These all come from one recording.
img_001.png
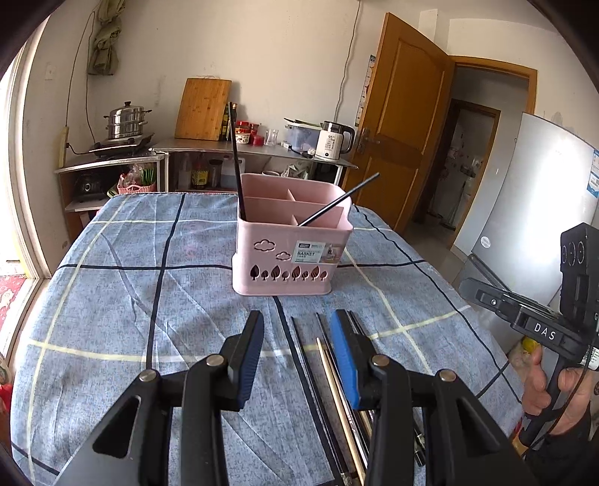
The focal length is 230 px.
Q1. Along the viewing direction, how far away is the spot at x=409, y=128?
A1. about 134 cm

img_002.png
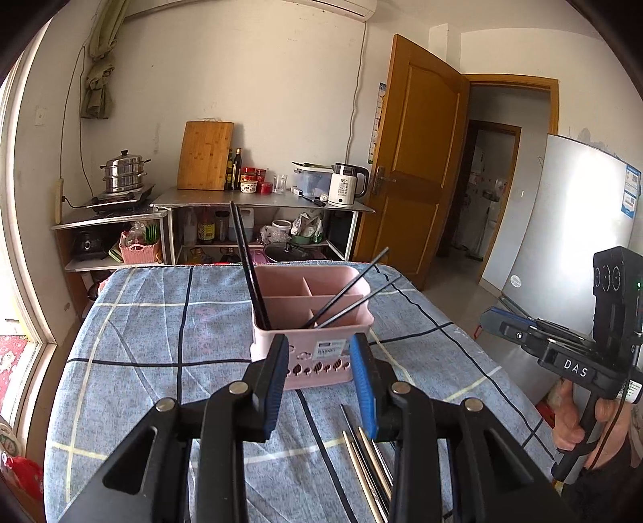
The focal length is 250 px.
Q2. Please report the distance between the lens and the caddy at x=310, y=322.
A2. about 29 cm

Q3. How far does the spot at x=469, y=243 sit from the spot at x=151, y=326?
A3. about 409 cm

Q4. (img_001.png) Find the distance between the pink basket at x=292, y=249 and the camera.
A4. about 28 cm

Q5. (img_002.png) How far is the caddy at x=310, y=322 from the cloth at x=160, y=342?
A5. about 24 cm

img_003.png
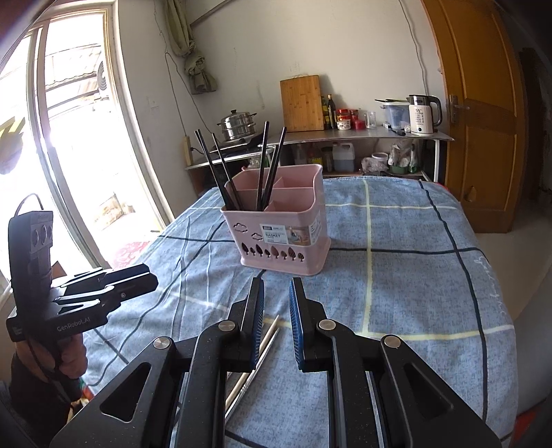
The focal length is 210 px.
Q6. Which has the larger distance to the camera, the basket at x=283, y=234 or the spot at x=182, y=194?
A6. the spot at x=182, y=194

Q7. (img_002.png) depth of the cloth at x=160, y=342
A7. about 32 cm

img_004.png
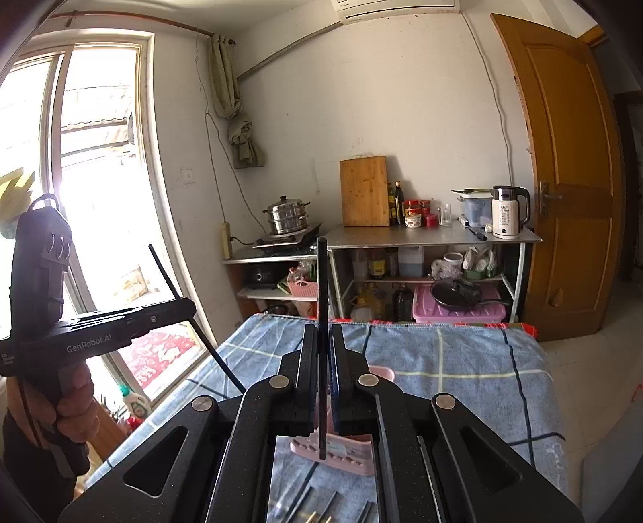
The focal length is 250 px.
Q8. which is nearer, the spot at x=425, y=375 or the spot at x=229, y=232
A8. the spot at x=425, y=375

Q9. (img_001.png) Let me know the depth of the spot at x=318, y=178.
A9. about 164 cm

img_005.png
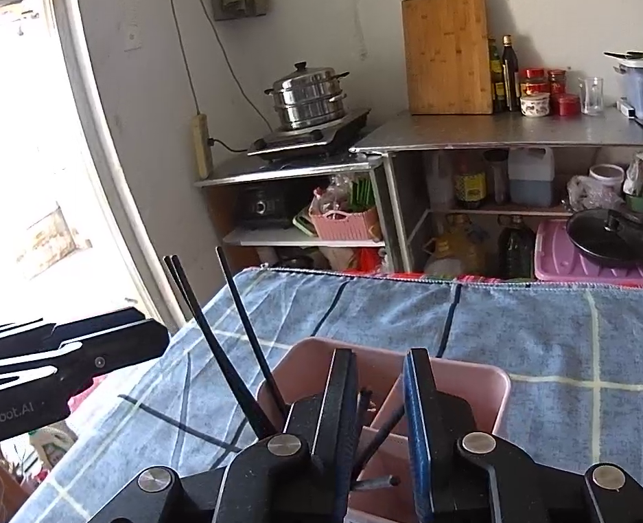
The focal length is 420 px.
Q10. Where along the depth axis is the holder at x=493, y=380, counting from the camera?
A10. about 22 cm

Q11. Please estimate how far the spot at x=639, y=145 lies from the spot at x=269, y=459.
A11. about 109 cm

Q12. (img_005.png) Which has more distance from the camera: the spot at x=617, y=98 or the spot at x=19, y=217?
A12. the spot at x=19, y=217

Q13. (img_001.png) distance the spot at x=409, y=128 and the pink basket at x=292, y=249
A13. about 163 cm

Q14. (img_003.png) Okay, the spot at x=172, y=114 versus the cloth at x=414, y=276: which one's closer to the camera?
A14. the cloth at x=414, y=276

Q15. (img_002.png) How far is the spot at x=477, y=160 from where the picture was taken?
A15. about 274 cm

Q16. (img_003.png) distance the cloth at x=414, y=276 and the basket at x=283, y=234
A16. about 20 cm

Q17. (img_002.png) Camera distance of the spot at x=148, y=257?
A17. about 101 cm

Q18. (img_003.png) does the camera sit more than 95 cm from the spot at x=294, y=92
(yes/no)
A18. yes

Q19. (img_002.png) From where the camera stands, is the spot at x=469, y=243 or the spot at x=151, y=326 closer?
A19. the spot at x=151, y=326

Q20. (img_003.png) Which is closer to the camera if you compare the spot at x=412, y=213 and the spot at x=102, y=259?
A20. the spot at x=412, y=213

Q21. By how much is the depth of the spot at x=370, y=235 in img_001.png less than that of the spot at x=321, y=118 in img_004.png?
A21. 88 cm

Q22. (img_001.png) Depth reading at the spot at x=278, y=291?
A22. about 31 cm

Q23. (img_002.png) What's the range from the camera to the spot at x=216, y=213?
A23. about 140 cm

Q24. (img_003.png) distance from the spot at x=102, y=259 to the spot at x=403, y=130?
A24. about 199 cm

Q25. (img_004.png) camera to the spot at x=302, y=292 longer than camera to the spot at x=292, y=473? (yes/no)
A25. yes

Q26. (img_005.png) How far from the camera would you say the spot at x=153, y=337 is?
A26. about 19 cm

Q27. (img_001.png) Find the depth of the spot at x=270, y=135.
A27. about 138 cm

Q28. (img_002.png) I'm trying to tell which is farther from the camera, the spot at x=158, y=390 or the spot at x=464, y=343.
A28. the spot at x=464, y=343

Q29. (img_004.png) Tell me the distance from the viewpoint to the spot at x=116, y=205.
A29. about 248 cm

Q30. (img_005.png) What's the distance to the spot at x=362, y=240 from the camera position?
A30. about 132 cm

